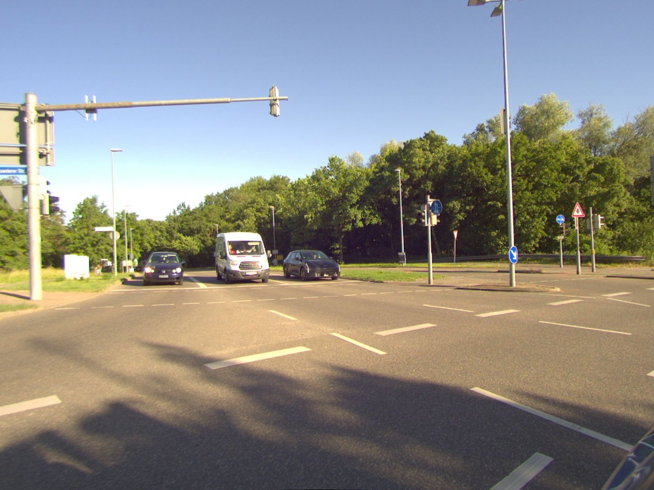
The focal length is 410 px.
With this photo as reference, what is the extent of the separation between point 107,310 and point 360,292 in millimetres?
7179

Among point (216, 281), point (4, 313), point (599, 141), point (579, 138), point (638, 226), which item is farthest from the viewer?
point (599, 141)

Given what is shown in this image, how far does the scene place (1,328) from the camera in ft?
22.7

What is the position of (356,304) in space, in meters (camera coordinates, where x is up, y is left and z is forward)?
(-1.43, -0.75, 10.22)

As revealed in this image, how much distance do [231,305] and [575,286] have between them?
11.4 metres

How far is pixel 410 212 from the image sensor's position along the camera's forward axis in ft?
130

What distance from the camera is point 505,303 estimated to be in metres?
10.2

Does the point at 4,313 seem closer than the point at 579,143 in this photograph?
Yes

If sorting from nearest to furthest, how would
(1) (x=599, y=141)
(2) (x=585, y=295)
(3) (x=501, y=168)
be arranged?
(2) (x=585, y=295), (3) (x=501, y=168), (1) (x=599, y=141)

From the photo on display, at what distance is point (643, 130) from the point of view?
45.2m

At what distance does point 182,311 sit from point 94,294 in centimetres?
578

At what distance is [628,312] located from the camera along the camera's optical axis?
29.3ft

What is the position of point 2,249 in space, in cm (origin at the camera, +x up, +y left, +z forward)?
(-56, 4181, 5220)

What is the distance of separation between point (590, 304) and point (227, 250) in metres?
14.2

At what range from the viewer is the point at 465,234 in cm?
3914

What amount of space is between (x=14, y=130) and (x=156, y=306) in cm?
663

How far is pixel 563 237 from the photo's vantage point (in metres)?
35.6

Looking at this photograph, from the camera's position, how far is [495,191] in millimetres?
37103

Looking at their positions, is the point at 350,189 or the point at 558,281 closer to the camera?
the point at 558,281

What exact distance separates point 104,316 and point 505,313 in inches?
332

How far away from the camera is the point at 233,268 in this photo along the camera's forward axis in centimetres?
1810

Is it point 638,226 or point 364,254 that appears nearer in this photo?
point 638,226

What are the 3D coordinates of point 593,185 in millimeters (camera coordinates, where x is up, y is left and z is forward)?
(4811, -22619, 34449)
